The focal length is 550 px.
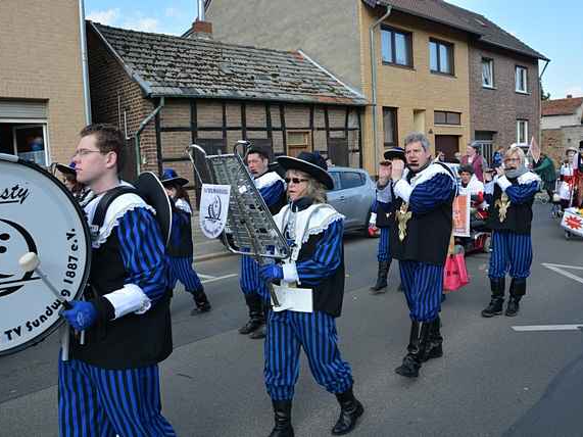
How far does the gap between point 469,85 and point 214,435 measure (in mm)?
22198

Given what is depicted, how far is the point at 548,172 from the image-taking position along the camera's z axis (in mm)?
17950

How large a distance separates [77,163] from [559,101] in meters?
49.9

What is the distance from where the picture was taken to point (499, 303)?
5.81 m

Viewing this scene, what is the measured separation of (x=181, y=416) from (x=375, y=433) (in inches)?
51.4

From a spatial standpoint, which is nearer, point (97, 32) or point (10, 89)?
point (10, 89)

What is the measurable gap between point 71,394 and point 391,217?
2881 mm

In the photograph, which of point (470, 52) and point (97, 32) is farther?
point (470, 52)

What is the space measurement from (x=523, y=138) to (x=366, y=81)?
12.5m

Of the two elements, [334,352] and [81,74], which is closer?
[334,352]

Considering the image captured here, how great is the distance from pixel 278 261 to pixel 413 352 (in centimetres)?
175

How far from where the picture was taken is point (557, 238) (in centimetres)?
1118

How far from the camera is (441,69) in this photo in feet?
72.0

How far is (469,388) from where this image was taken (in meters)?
4.00

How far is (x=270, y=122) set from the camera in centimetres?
1567

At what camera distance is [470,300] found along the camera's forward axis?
21.3 feet

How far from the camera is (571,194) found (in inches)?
448

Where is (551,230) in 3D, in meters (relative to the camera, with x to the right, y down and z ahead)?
(5.89, 0.27, 12.42)

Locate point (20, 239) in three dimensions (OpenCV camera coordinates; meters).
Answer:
(-0.95, 0.07, 1.97)

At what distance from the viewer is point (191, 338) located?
5389 mm

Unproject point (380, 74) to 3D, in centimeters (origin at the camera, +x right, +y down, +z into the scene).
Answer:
(302, -492, 1881)

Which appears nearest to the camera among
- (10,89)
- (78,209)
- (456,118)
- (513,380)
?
(78,209)

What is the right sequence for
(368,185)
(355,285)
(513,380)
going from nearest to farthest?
(513,380) < (355,285) < (368,185)
